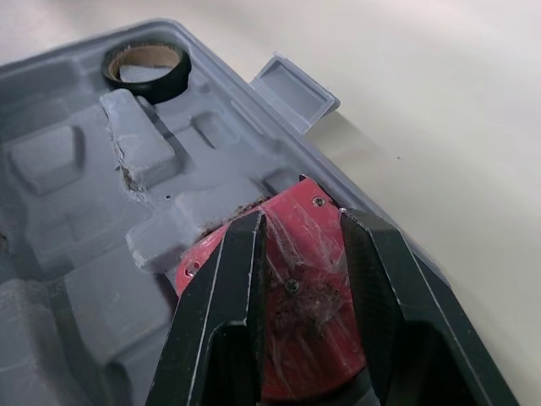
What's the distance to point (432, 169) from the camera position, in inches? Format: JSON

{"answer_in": 5.4}

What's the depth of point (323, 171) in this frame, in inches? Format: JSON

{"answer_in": 4.7}

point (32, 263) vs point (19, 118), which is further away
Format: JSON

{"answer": "point (19, 118)"}

